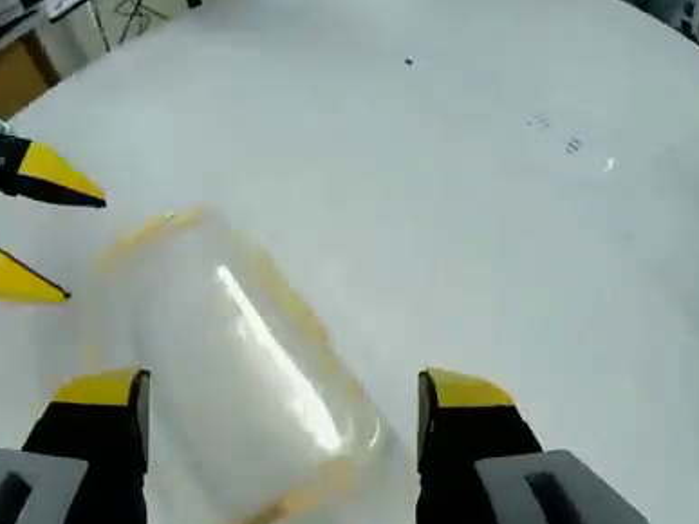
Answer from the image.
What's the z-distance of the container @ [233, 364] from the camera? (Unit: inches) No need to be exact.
9

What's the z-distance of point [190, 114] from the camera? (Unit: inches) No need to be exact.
15

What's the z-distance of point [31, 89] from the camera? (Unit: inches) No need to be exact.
56

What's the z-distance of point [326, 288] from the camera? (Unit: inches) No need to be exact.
10

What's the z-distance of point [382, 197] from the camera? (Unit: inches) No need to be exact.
12

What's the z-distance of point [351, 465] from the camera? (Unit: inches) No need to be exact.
8

